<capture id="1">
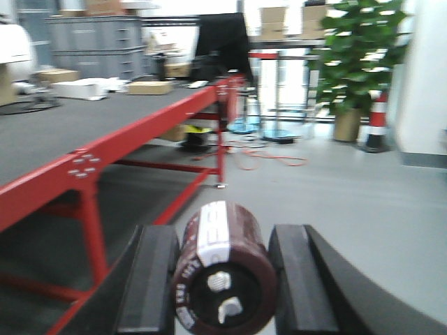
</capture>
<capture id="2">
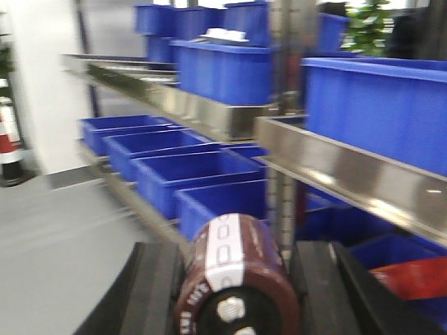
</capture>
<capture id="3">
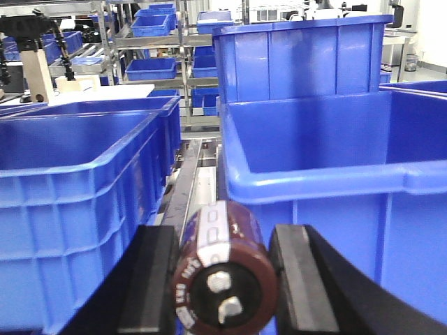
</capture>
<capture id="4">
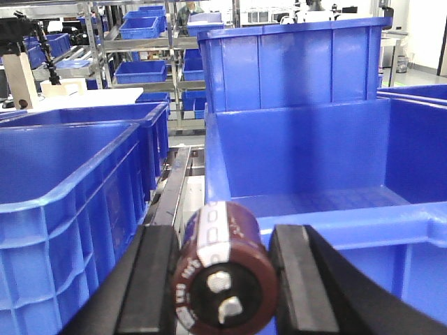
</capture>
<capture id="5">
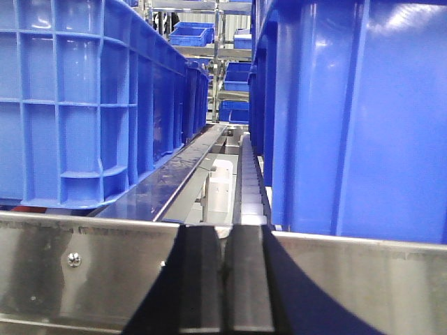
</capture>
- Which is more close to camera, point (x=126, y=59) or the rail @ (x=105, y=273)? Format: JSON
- {"answer": "rail @ (x=105, y=273)"}
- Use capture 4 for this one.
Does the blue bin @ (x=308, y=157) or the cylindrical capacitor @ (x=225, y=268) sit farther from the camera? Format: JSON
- {"answer": "blue bin"}
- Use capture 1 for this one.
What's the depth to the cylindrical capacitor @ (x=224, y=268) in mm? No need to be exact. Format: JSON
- {"answer_mm": 95}
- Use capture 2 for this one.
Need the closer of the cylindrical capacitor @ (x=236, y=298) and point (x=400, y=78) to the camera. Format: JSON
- {"answer": "cylindrical capacitor @ (x=236, y=298)"}
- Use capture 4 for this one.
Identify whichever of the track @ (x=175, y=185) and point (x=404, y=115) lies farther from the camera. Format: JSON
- {"answer": "track @ (x=175, y=185)"}
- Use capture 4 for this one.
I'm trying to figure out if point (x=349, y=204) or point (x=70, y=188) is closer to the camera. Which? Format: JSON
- {"answer": "point (x=70, y=188)"}
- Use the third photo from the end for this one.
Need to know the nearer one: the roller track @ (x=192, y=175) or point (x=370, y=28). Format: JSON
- {"answer": "point (x=370, y=28)"}
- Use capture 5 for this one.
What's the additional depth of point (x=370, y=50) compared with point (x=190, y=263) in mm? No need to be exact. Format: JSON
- {"answer_mm": 105}
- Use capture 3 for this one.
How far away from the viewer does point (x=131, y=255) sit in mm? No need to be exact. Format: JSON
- {"answer_mm": 98}
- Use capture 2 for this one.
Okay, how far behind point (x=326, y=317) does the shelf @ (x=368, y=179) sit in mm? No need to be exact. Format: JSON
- {"answer_mm": 649}
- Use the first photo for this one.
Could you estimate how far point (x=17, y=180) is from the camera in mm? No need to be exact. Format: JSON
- {"answer_mm": 873}
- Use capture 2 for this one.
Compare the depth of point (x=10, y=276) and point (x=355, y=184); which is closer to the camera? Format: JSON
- {"answer": "point (x=355, y=184)"}
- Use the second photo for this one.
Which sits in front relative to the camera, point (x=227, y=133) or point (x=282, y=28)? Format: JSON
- {"answer": "point (x=282, y=28)"}
